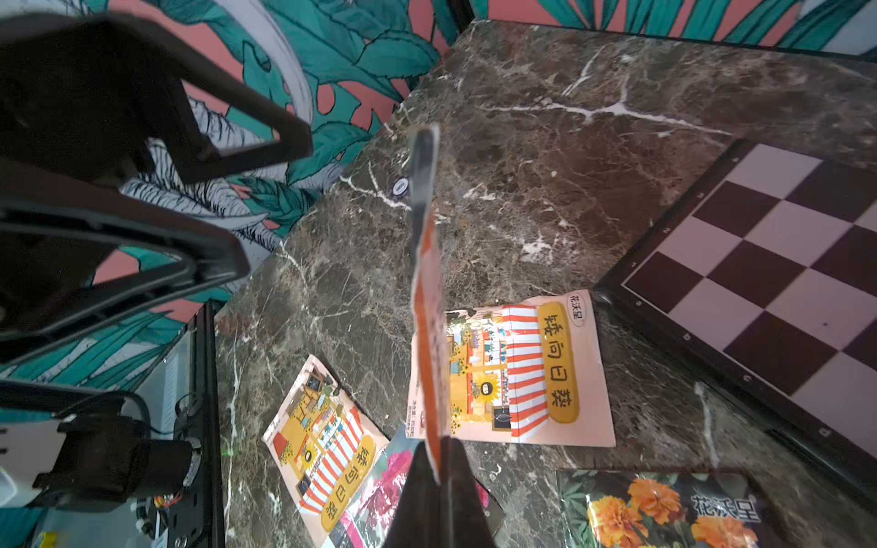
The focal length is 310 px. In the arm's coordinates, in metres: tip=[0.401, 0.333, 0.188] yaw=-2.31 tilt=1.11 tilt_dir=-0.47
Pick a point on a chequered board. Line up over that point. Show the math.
Chequered board: at (756, 269)
Going straight down, the gripper lands at: (545, 479)
Gap right in the image: about 0.149 m
Gap up in the image: about 0.098 m
Image right, in the arm's axes = (cos(yaw), sin(yaw)) = (cos(-2.31), sin(-2.31)) = (-0.674, -0.739)
Image up, in the arm's axes = (-sin(yaw), cos(yaw)) = (0.739, -0.674)
Move = gap right * image right + gap up * image up = 0.149 * (-0.674, -0.739) + 0.098 * (0.739, -0.674) = (-0.028, -0.176) m
Target = tip + move = (0.401, 0.333) + (-0.028, -0.176) = (0.373, 0.157) m
Distance to move = sqrt((-0.028)^2 + (-0.176)^2) = 0.178 m
Lined up already (within 0.02 m)? 0.178 >= 0.02, so no
